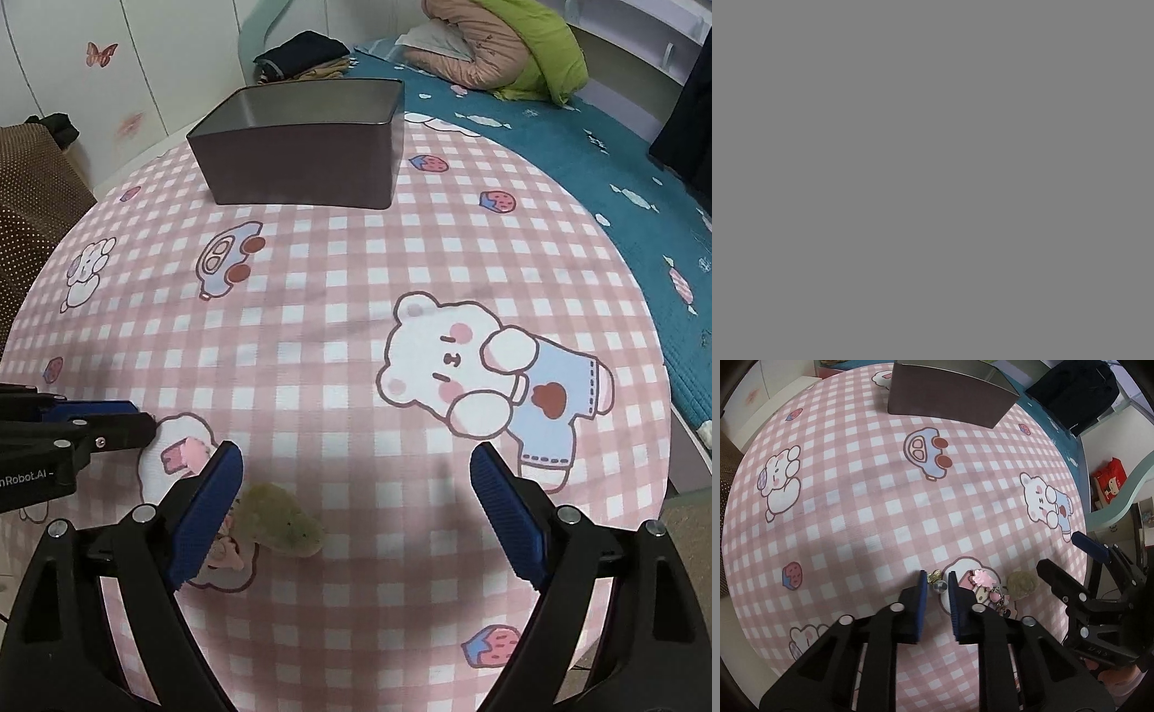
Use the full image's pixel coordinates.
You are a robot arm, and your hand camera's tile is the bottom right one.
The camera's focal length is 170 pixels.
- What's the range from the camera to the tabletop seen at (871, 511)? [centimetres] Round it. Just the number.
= 12
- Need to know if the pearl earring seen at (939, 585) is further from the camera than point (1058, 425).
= No.
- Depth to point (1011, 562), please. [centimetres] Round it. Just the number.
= 15
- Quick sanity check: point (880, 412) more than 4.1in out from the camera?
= Yes.
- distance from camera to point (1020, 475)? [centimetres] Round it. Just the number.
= 18
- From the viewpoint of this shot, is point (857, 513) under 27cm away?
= Yes.
